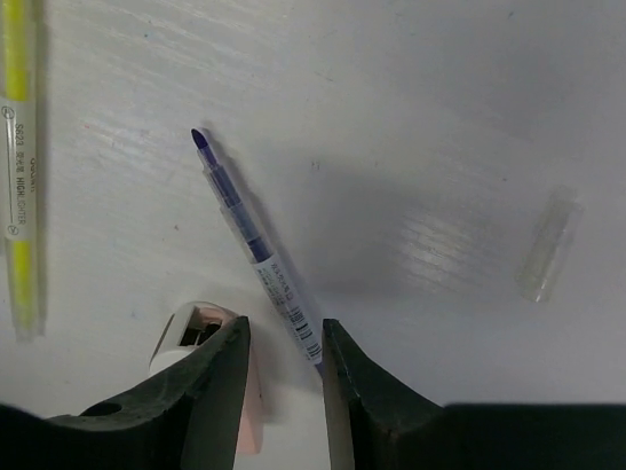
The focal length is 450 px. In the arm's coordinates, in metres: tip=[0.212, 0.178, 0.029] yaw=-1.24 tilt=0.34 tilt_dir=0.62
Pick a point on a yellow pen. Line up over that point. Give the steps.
Yellow pen: pixel (24, 29)
Spot straight below the gripper: (289, 302)
Offset right in the picture ≈ -0.072 m
Offset up in the picture ≈ 0.087 m
Picture right, in the arm's axes = (cos(yaw), sin(yaw)) = (cos(-1.24), sin(-1.24)) = (0.325, -0.946)
Picture up, in the arm's axes = (-sin(yaw), cos(yaw)) = (0.946, 0.325)
Move = offset right × picture right + offset up × picture up = -0.072 × (0.325, -0.946) + 0.087 × (0.946, 0.325) = (0.059, 0.096) m
Goal = tip + move = (0.212, 0.178) + (0.059, 0.096) = (0.271, 0.274) m
Length of the move = √(0.059² + 0.096²) = 0.113 m
Lined up before moving (within 0.02 m)? 0.113 ≥ 0.02, so no
